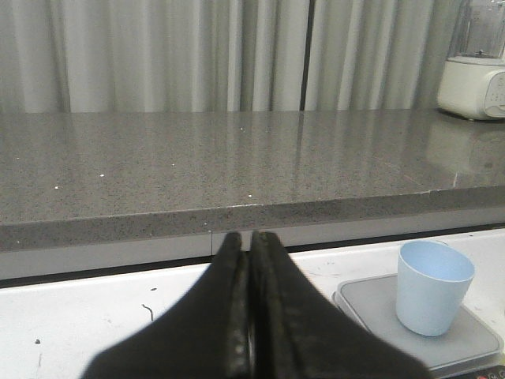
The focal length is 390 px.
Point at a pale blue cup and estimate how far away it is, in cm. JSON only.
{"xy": [428, 299], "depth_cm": 40.2}
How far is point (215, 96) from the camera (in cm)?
118.8
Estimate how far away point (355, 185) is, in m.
0.668
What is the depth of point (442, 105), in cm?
125.1
